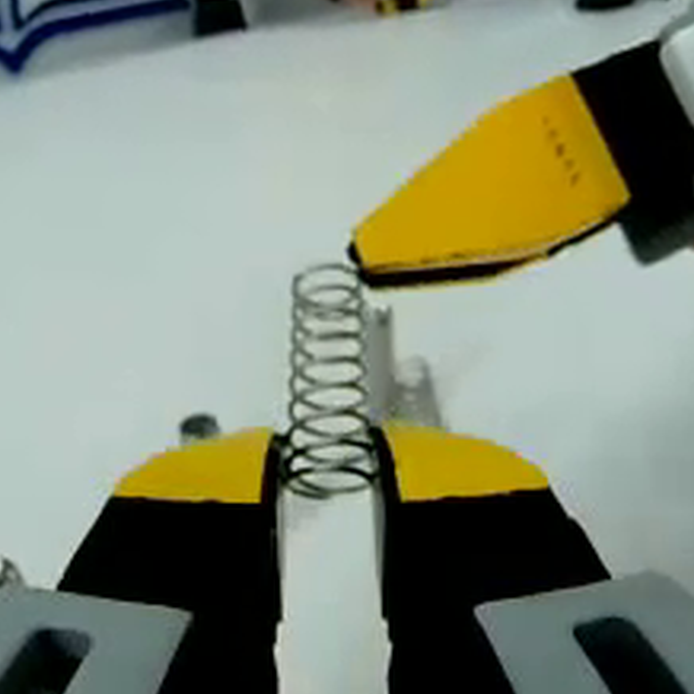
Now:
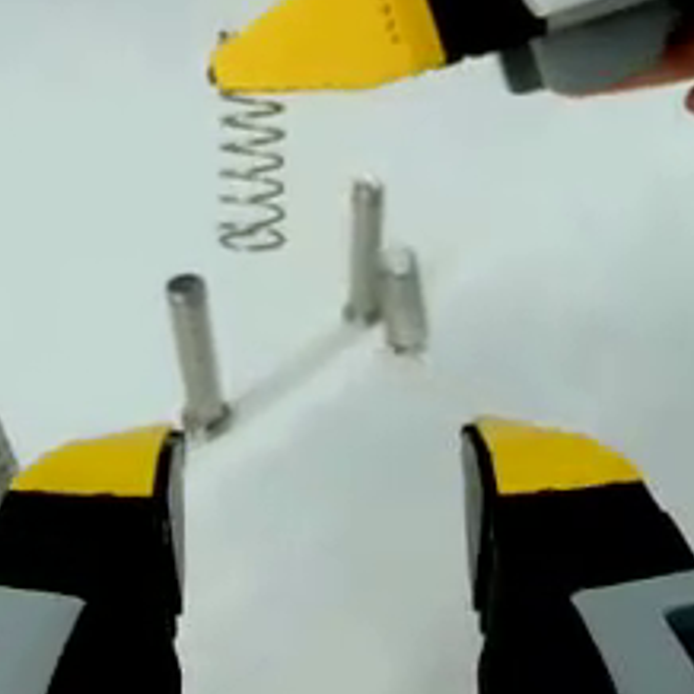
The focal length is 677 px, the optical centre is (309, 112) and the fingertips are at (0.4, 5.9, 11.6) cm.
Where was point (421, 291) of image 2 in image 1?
[437, 400]
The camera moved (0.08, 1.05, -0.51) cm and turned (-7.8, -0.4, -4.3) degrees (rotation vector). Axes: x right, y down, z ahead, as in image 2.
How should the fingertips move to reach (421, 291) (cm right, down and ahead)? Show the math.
Same point in image 1: (437, 400)
Lens distortion: too large to triangulate
Depth by eye ≈ 25.7 cm
Right of the camera ≈ 4.4 cm
Down from the camera ≈ 7.0 cm
Offset = (right, down, depth) - fingertips = (4.4, 7.0, 25.7) - (0.4, 5.9, 11.6) = (4.0, 1.1, 14.1) cm
If I closed now, would that point be between the fingertips? no
